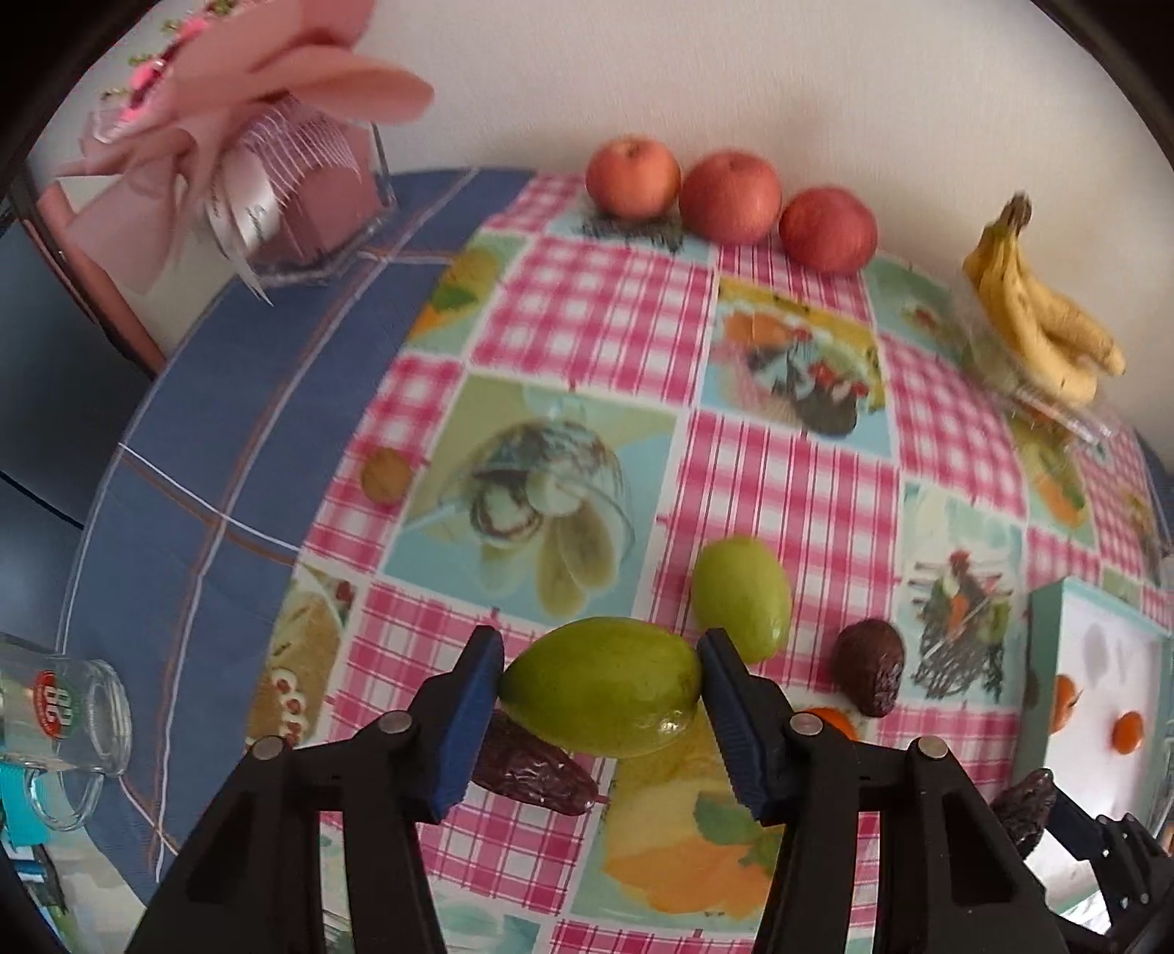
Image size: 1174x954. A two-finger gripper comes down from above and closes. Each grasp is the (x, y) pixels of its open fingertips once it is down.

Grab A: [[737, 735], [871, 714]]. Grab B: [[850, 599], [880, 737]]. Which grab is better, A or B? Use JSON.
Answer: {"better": "B", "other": "finger_hits_object"}

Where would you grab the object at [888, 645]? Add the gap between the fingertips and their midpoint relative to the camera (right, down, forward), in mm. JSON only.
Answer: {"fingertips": [[793, 640], [913, 699]], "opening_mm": 75, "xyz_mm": [117, 69, 166]}

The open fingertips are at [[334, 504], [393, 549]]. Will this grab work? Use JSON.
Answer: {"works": false, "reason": "misses"}

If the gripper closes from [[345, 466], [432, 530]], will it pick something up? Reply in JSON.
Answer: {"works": true}

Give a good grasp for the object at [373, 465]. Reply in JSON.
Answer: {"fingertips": [[358, 518], [428, 452]]}

